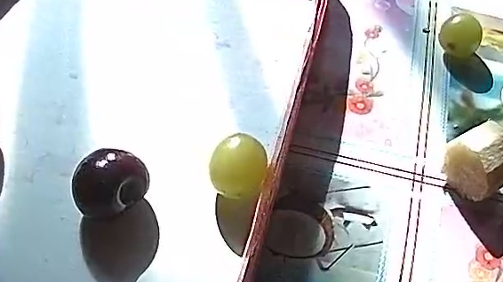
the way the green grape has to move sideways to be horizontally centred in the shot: left.
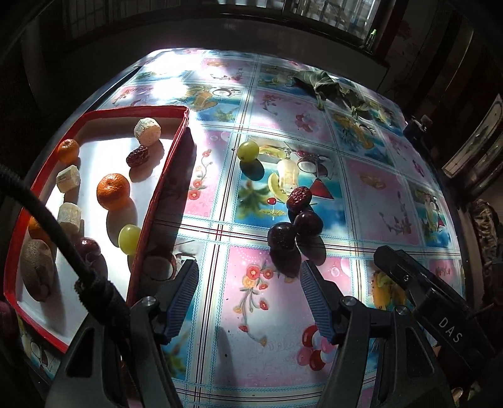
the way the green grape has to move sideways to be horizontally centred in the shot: right.
